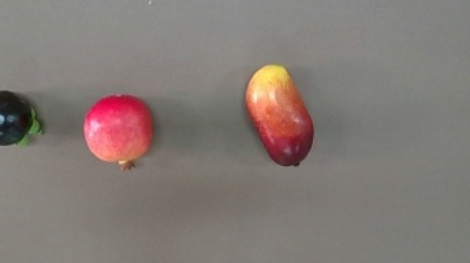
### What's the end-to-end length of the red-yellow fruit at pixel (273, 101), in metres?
close to 0.116 metres

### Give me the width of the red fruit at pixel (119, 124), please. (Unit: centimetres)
Around 7.7 centimetres across.

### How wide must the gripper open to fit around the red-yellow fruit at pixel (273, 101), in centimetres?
Probably around 5.8 centimetres.

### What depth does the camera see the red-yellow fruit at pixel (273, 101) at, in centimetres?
58.4 centimetres, roughly.

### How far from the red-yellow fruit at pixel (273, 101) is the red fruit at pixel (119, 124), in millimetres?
Around 171 millimetres, point to point.

